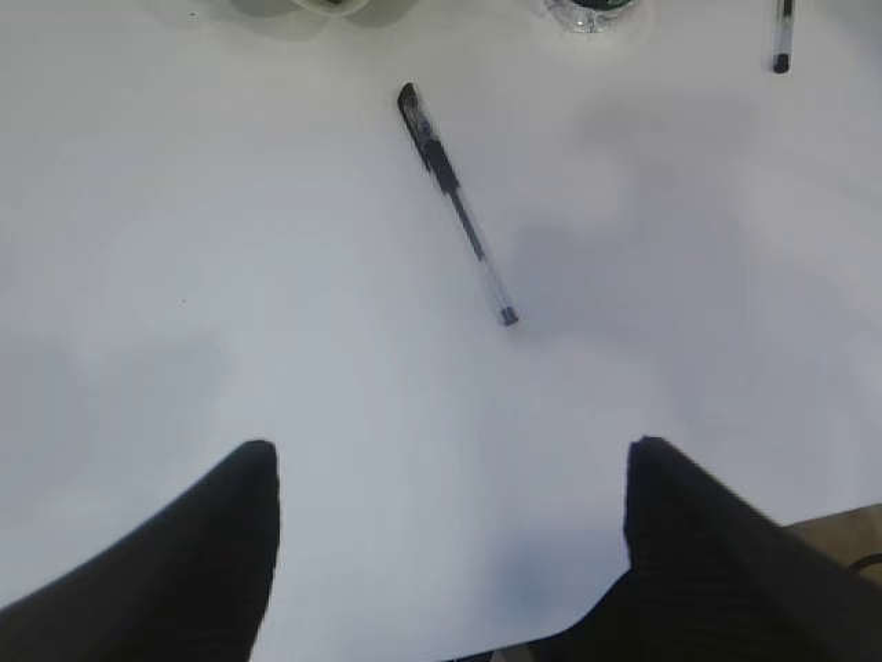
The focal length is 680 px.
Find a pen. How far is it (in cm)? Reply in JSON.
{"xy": [430, 148], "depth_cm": 38.3}
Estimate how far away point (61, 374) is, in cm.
35.2
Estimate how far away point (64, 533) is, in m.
0.336
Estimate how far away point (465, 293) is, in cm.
37.2
